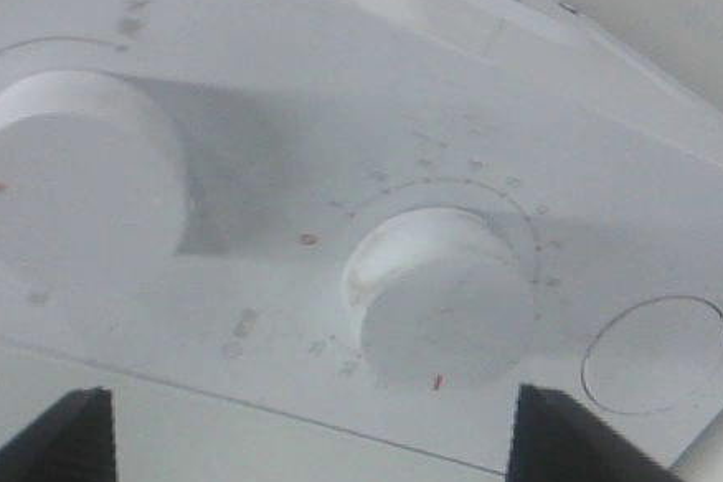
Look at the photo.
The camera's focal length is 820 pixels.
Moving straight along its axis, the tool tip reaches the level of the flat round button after 0.064 m.
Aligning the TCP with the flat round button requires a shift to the right.
